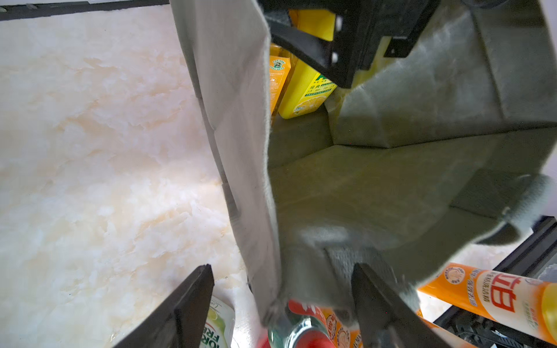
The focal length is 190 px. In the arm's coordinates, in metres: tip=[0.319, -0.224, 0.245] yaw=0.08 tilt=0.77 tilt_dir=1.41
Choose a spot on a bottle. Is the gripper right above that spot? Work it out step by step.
Bottle: at (492, 296)
Spot straight below the gripper: (248, 241)
Gap right in the image ≈ 0.272 m
Gap up in the image ≈ -0.052 m
Image right, in the arm's axes = (cos(yaw), sin(yaw)) = (cos(0.08), sin(0.08)) = (0.997, 0.080)
Image up, in the arm's axes = (-sin(yaw), cos(yaw)) = (-0.080, 0.997)
Move = gap right × image right + gap up × image up = 0.272 × (0.997, 0.080) + (-0.052) × (-0.080, 0.997) = (0.275, -0.030) m
Target = tip + move = (0.319, -0.224) + (0.275, -0.030) = (0.594, -0.254) m
Distance to move = √(0.275² + (-0.030)²) = 0.277 m
Lined up (within 0.02 m)? 0.277 ≥ 0.02, so no
